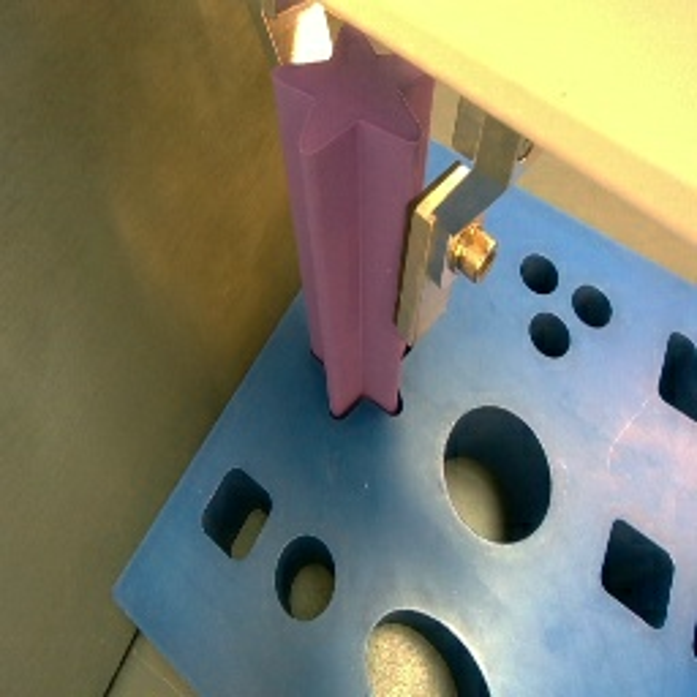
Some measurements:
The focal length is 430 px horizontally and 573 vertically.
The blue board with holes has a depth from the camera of 18.9 centimetres.
